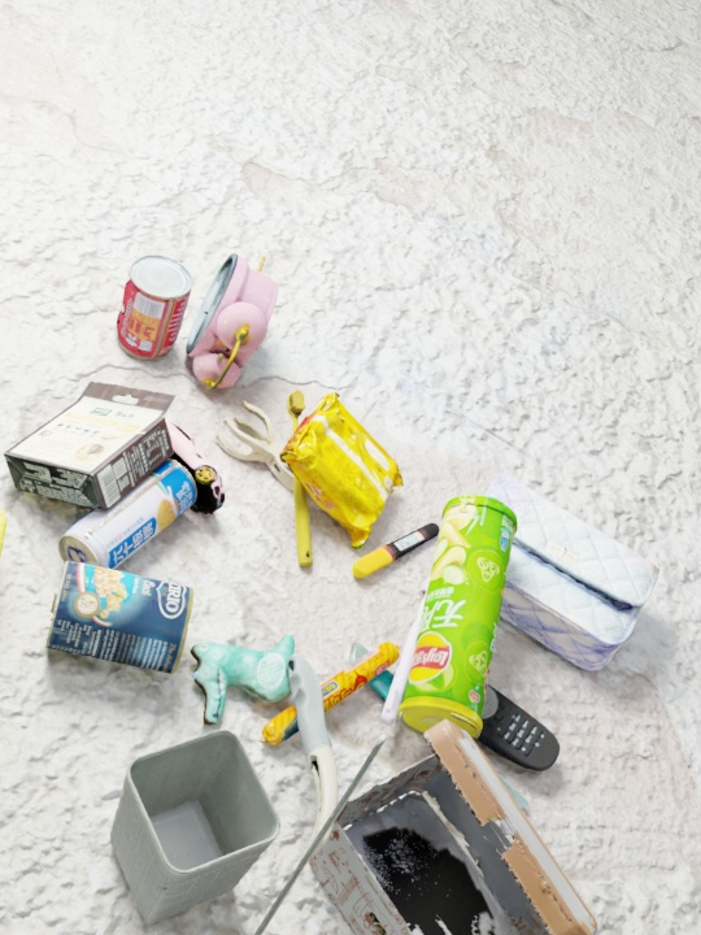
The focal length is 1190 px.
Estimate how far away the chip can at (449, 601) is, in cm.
105.7
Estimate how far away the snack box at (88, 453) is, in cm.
109.0
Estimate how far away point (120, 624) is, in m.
0.95
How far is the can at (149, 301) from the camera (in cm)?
123.4
